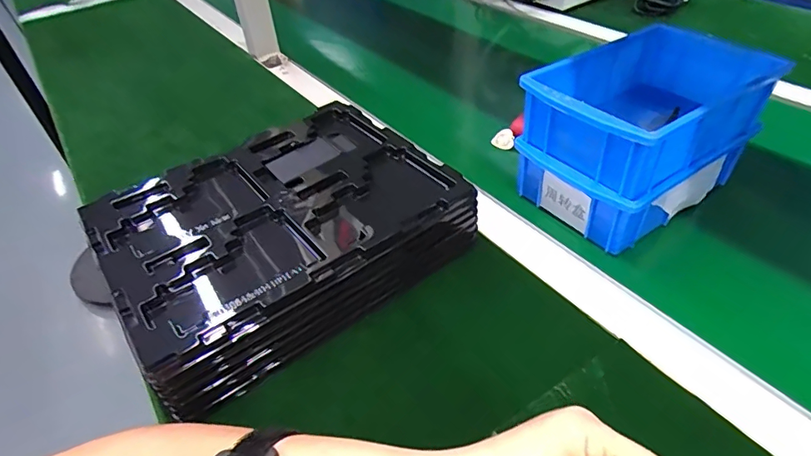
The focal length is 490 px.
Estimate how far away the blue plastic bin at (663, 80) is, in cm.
44.2
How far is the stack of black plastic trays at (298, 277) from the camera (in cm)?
42.7
